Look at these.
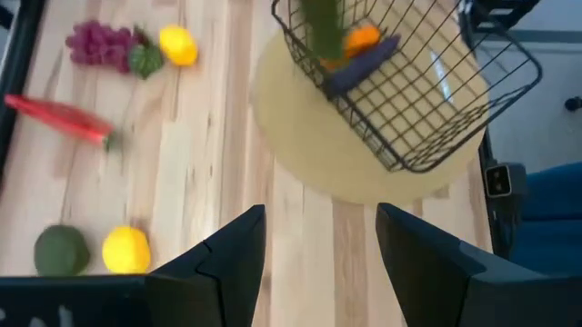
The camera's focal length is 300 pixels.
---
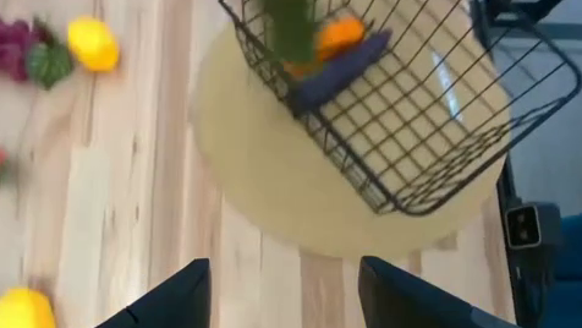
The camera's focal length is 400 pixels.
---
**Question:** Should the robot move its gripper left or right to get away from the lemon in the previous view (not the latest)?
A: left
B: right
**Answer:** B

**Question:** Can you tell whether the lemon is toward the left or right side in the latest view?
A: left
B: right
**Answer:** A

